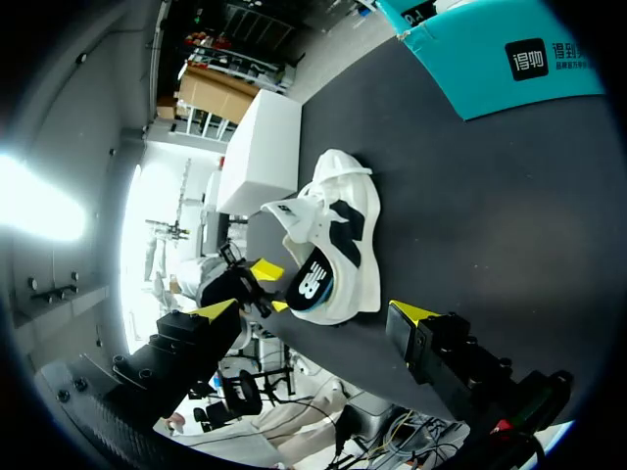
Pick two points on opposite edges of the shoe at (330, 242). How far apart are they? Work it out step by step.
Physical span ≈ 21.4 cm
Edge pixels: (313, 178), (351, 317)
Apparent span = √((351 - 313)² + (317 - 178)²) = 144 px
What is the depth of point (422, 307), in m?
0.23
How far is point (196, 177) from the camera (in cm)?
407.0
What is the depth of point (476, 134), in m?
0.18
